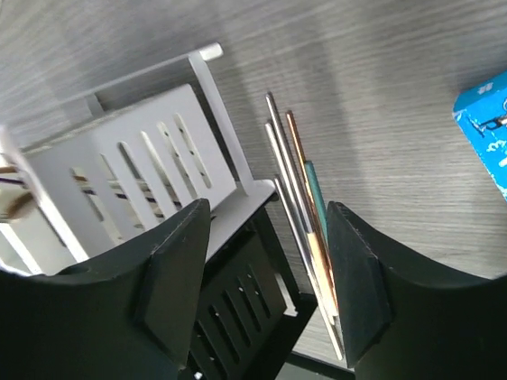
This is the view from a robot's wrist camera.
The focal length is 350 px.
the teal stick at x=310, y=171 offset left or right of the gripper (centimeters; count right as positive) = 3
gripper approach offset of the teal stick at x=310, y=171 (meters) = 0.06
